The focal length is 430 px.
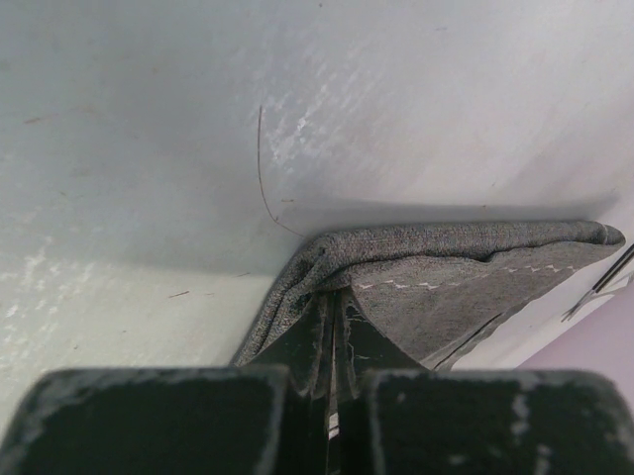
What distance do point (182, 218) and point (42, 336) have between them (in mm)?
45

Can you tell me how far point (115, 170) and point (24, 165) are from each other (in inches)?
0.53

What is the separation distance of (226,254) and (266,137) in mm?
37

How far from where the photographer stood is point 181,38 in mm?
67

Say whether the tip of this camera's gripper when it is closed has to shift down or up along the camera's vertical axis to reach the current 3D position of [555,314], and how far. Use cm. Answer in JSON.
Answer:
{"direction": "down", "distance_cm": 8.0}

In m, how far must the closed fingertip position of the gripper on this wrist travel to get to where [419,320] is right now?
0.07

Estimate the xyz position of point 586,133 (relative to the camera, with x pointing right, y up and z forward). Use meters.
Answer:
(0.108, 0.042, 0.164)

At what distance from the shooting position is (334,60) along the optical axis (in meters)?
0.08

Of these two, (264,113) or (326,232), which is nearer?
(264,113)

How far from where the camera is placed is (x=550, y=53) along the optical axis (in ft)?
0.37

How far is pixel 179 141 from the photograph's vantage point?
0.08 m

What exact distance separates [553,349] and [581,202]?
2.401 feet

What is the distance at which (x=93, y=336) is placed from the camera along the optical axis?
11.2cm

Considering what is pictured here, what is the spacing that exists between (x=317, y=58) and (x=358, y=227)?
0.06m

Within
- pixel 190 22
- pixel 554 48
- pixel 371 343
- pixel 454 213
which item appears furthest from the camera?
pixel 454 213

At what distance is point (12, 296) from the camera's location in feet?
0.29

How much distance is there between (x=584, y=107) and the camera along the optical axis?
14.6cm

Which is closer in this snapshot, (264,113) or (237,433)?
(237,433)

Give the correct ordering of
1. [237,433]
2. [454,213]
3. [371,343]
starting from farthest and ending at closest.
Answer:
[454,213] > [371,343] > [237,433]

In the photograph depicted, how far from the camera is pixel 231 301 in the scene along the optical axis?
5.16 inches

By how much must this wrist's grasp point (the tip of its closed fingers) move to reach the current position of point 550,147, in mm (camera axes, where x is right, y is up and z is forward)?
(83, 53, 9)

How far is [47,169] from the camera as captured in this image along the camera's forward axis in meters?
0.07

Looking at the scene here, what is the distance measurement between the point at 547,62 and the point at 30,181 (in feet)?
0.42

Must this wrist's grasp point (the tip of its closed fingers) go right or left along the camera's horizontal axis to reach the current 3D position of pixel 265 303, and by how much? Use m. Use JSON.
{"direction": "left", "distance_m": 0.023}

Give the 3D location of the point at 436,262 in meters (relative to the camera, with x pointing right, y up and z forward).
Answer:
(0.046, -0.010, 0.162)

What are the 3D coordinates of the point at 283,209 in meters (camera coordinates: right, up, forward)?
(-0.008, 0.007, 0.110)

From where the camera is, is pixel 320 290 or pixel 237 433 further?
pixel 320 290
